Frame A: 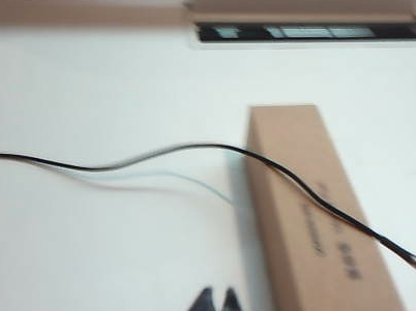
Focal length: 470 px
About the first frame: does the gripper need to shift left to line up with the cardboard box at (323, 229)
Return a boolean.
false

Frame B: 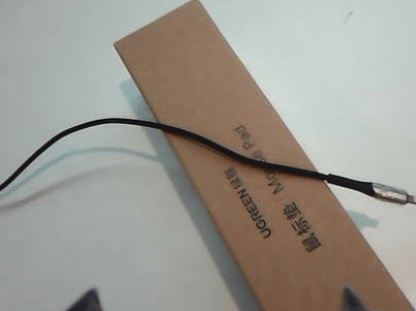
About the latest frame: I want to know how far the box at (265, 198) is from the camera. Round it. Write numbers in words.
twenty-seven centimetres

